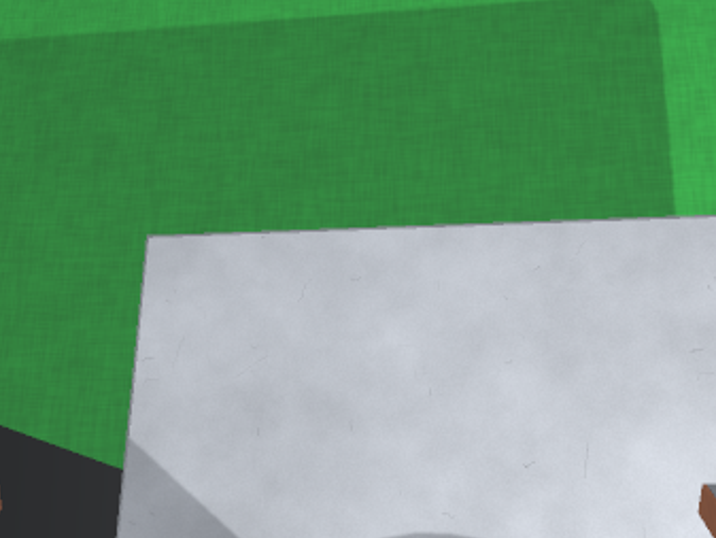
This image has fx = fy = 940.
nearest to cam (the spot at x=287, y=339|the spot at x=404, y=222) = spot at x=287, y=339
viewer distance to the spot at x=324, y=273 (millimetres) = 399
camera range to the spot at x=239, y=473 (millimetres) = 375
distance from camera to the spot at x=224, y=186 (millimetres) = 1400
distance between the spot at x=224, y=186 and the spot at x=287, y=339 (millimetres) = 1035
